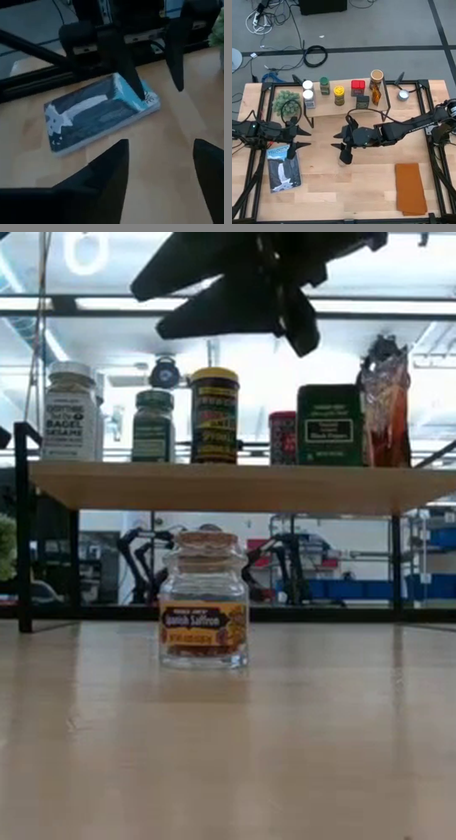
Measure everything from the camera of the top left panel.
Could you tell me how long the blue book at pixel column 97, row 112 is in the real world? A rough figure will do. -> approx. 0.22 m
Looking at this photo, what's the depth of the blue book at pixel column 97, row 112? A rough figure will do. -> approx. 0.40 m
